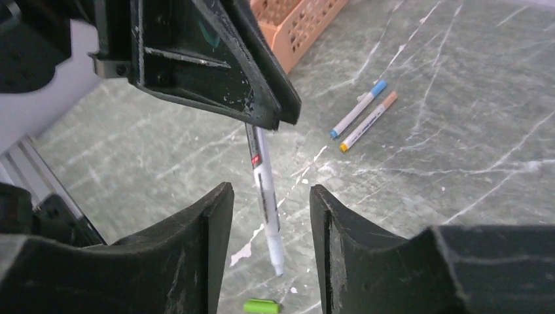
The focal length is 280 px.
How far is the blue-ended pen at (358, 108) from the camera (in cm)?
44.5
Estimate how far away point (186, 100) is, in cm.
15.2
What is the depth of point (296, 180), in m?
0.407
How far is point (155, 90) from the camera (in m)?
0.155
